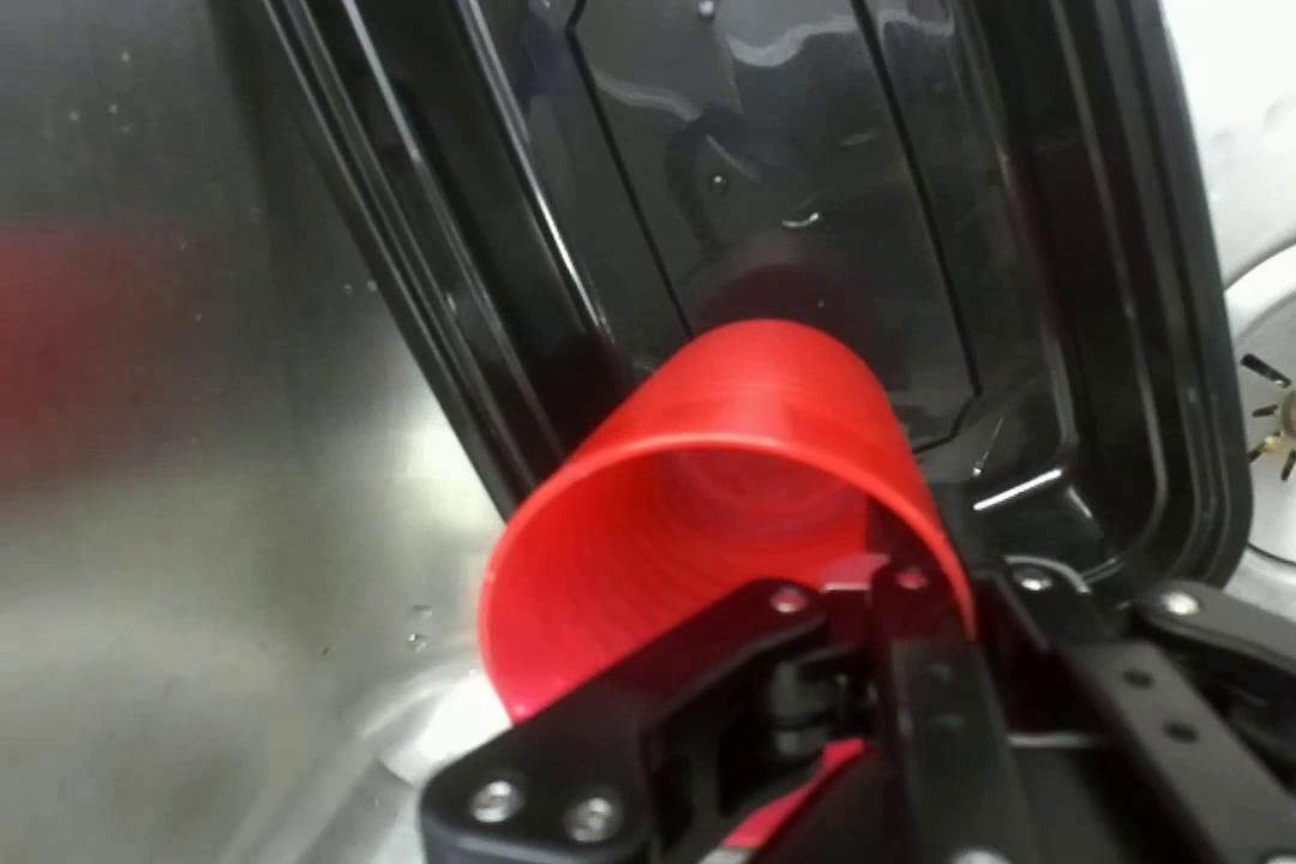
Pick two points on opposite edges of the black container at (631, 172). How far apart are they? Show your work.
Physical size ~ 16.3 cm
Opposite edges: (389, 300), (1221, 300)
Size in pixels = 1221 - 389 = 832 px
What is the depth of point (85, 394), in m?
0.16
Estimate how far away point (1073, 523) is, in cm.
22.0
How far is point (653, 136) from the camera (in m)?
0.20
